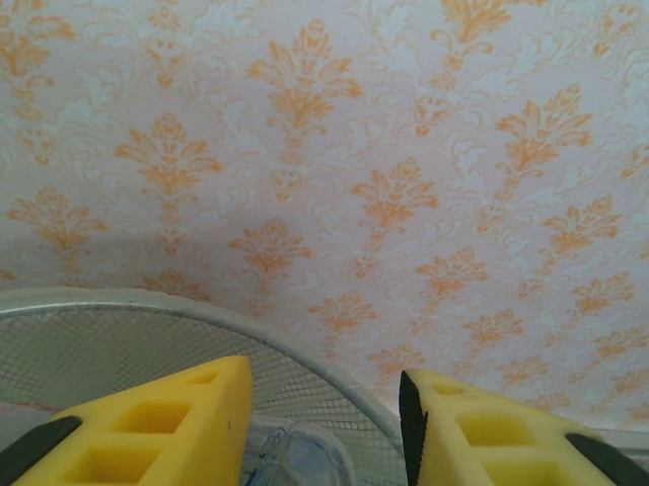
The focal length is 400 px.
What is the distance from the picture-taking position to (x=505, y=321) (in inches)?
14.17

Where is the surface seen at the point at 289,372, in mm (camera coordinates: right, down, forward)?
(-14, 58, 180)

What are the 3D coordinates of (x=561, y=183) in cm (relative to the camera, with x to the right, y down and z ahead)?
(15.8, -3.9, 25.9)

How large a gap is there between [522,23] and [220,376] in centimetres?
21.0

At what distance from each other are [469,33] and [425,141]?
60mm

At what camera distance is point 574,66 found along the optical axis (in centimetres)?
20.7

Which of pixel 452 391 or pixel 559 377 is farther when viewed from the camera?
pixel 559 377

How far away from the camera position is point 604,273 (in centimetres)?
32.2

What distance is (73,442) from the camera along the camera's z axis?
62 mm

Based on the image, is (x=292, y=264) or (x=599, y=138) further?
(x=292, y=264)

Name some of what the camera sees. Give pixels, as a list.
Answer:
- clear bottle (295, 457)

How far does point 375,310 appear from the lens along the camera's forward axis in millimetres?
340

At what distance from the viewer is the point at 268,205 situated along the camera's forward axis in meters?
0.262

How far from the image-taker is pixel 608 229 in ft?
0.946

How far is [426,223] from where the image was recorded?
278mm

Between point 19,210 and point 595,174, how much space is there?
1.222 feet

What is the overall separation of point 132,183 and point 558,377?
0.460m

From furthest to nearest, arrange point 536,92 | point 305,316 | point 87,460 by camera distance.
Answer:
point 305,316 → point 536,92 → point 87,460
